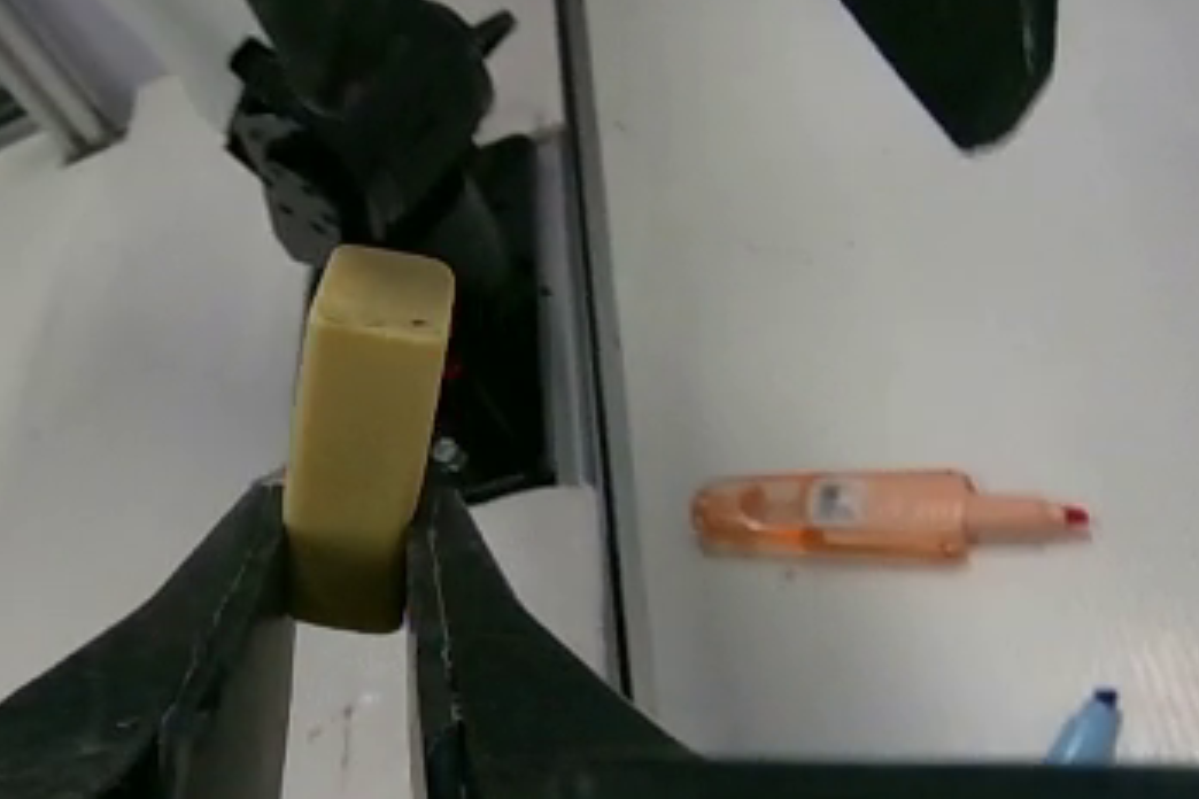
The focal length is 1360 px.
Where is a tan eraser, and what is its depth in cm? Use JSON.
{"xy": [377, 335], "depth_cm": 12.5}
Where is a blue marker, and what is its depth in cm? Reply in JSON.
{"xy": [1087, 738], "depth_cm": 33.1}
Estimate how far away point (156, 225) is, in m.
0.728
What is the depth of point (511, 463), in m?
0.483
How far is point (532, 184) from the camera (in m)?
0.586
